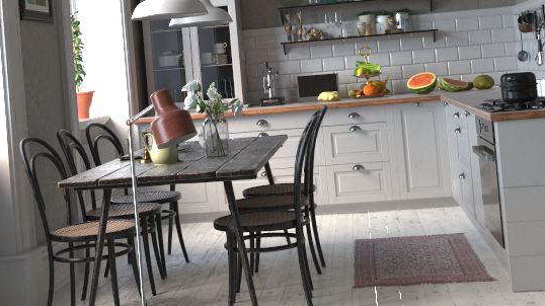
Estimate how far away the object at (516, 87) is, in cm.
451.7
